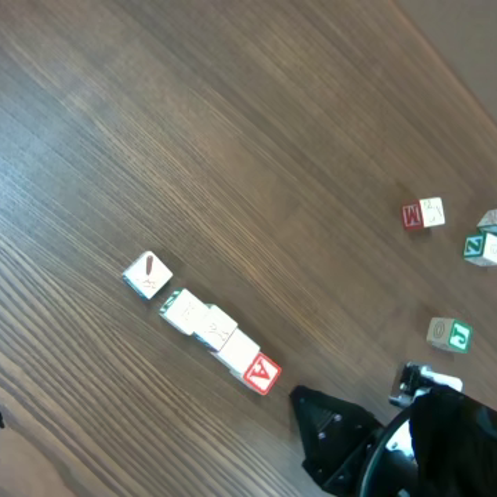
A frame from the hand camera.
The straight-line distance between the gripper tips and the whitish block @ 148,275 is 0.292 m.
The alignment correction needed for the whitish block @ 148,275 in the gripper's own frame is 0.054 m left and 0.116 m down.
